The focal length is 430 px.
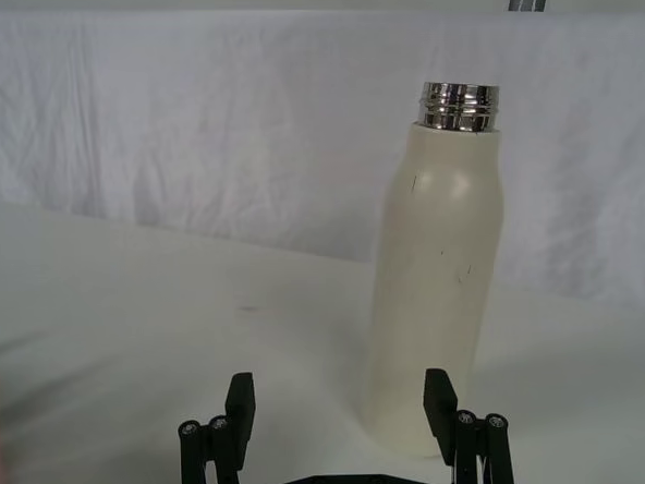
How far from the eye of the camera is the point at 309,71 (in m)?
0.57

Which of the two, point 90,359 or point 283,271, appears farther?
point 283,271

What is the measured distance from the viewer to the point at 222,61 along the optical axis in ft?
1.98

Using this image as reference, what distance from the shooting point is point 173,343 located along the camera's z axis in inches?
15.18

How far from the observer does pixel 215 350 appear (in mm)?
378

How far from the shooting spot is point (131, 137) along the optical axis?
2.256 ft

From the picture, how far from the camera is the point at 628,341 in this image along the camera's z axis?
0.41m

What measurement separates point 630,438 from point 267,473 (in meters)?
0.25

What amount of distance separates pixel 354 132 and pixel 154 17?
0.34m

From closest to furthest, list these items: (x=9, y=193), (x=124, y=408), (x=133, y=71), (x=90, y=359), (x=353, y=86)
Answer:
(x=124, y=408), (x=90, y=359), (x=353, y=86), (x=133, y=71), (x=9, y=193)

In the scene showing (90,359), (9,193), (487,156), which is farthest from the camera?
(9,193)

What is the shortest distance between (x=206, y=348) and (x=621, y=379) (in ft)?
1.17

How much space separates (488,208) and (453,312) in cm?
6.0

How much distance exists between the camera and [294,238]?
2.176 ft

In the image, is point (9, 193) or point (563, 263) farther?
point (9, 193)

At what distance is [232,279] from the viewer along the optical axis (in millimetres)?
511

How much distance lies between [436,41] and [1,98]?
0.72 m

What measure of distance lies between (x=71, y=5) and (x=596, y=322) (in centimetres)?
106.8

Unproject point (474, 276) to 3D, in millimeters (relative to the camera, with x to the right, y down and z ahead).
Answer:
(83, 19, 235)

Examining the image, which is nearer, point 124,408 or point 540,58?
point 124,408

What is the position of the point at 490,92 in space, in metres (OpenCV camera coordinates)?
(0.085, -0.076, 0.216)

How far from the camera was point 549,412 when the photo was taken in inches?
12.38

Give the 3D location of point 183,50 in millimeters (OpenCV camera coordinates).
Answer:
(-200, -275, 615)
